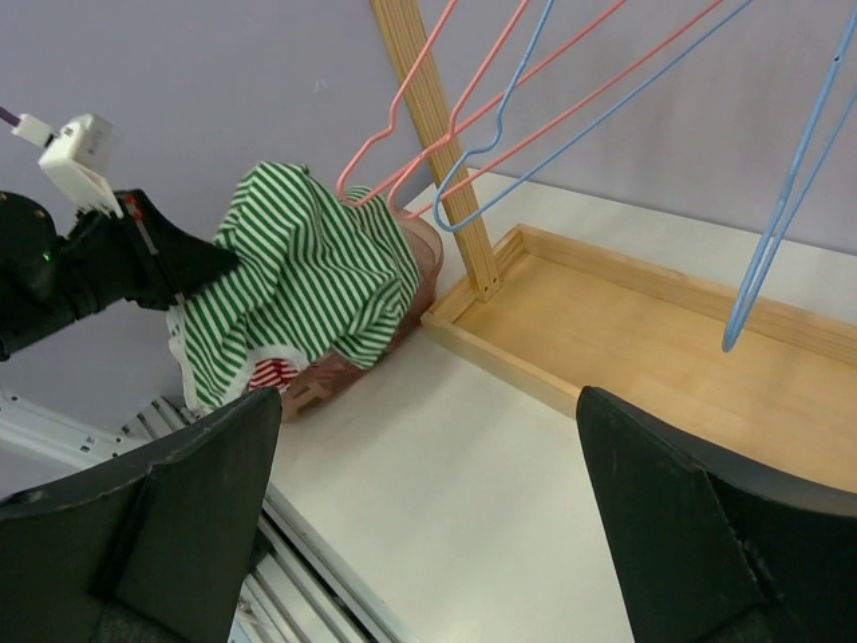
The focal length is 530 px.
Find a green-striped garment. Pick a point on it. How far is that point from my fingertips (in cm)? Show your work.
Where the fingertips would meet: at (427, 395), depth ≈ 14.9 cm
Green-striped garment: at (326, 277), depth ≈ 52.9 cm
Forward = object depth - fingertip depth = 52.9 - 14.9 = 38.0 cm
Right of the fingertips ≈ -10.7 cm
Down from the fingertips ≈ -6.9 cm
Distance = sqrt(forward^2 + right^2 + down^2) = sqrt(38.0^2 + (-10.7)^2 + (-6.9)^2) = 40.1 cm
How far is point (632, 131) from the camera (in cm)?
78.6
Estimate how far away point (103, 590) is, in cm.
7.0
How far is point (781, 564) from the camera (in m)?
0.06
